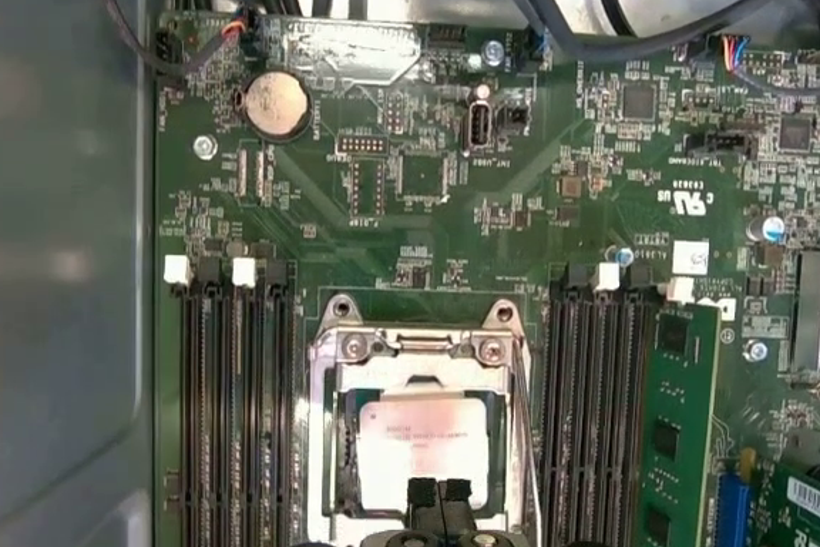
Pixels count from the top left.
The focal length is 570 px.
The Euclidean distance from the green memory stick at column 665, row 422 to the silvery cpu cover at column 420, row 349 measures 8.4 cm.
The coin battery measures 2.0 cm across.
